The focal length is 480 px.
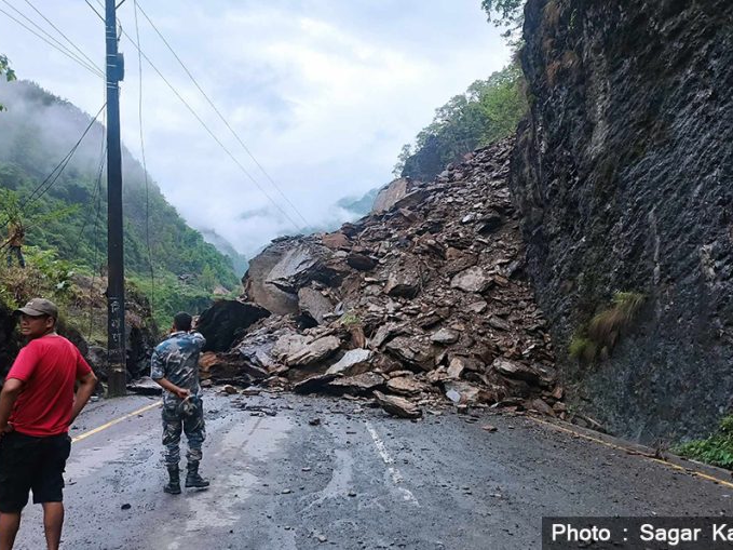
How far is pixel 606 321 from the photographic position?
34.3 feet

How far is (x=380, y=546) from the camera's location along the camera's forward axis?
12.0 feet

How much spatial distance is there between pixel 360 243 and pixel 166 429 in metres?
20.5

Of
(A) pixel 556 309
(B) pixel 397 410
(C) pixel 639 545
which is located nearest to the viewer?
(C) pixel 639 545

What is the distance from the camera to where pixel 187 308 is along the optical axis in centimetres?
4498

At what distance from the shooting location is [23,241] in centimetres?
1242

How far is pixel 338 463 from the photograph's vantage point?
613cm

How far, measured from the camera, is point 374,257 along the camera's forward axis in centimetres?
2233

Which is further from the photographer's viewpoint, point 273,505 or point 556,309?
point 556,309

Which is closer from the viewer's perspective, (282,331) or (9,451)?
(9,451)

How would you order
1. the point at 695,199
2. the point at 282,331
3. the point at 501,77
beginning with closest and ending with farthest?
1. the point at 695,199
2. the point at 282,331
3. the point at 501,77

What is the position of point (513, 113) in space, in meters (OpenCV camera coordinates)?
(10.09, -11.07, 33.58)

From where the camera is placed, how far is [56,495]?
315 centimetres

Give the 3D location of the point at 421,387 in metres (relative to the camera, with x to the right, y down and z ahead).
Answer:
(1.41, 2.88, 12.44)

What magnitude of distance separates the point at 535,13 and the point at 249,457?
16318 mm

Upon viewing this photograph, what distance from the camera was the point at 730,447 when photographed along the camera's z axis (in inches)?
265

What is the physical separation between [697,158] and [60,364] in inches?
376

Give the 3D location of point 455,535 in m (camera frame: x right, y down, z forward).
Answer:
(0.71, 2.08, 3.89)

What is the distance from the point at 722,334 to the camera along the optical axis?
24.1 ft

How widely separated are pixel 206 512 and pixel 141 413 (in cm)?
613

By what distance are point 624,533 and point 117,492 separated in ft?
15.4

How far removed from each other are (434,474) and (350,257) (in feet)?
55.3
